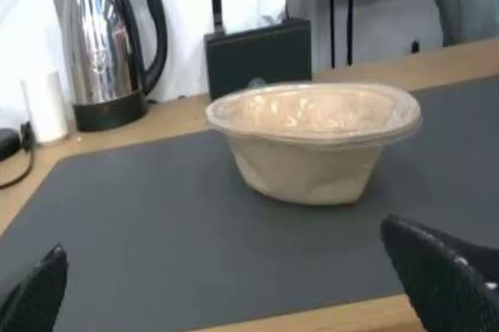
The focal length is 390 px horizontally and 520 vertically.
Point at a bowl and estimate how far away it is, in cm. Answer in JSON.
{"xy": [314, 137], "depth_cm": 28.9}
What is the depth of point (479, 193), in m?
0.30
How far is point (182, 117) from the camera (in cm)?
66.7
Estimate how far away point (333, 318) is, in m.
0.23
